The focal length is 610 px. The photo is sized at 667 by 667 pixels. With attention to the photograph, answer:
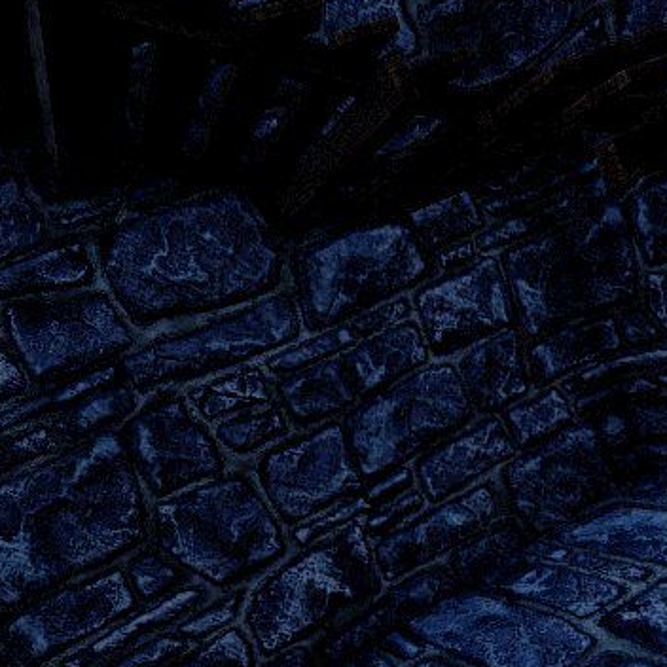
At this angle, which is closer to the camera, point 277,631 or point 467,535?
point 277,631

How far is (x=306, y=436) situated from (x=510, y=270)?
2.39m

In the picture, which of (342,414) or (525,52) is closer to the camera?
(342,414)

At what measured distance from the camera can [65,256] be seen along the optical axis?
4.18 meters

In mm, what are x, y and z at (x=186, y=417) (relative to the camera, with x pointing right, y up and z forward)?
(-1074, -628, 4309)

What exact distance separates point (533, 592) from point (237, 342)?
295 centimetres

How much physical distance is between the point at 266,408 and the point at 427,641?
216 centimetres

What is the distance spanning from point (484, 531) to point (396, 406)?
136 centimetres

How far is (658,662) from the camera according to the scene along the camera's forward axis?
332 centimetres

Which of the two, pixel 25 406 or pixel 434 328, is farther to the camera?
pixel 434 328

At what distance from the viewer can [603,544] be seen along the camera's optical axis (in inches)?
189

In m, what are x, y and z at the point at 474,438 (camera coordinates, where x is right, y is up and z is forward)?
(1.20, -0.93, 5.20)

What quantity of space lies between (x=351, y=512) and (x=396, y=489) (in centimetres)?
44

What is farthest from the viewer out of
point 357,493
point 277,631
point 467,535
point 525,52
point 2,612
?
point 525,52

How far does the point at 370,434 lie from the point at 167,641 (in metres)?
2.19

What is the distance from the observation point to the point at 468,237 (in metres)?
5.45

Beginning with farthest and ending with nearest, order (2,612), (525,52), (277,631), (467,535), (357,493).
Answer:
(525,52)
(467,535)
(357,493)
(277,631)
(2,612)

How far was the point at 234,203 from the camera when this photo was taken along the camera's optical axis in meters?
4.69

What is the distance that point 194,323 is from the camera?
4.44m

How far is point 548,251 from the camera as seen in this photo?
5.67m

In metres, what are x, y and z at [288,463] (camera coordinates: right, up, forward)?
(-0.35, -1.01, 4.55)

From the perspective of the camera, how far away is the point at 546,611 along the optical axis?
4195 millimetres

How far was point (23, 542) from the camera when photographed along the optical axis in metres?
3.77
